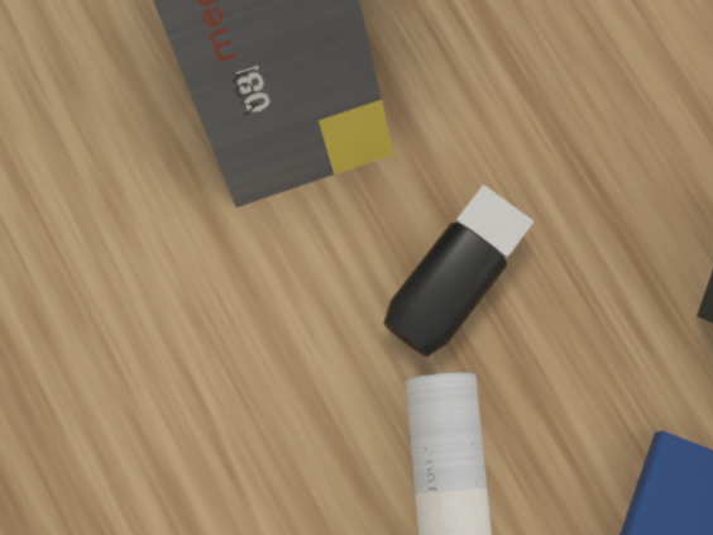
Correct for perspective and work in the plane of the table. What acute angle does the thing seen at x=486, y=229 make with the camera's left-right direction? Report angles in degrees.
52

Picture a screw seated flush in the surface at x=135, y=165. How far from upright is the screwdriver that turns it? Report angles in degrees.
0

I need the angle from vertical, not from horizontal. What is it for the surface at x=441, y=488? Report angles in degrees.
72

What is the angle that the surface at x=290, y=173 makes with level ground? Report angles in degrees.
57

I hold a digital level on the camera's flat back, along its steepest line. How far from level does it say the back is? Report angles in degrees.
12

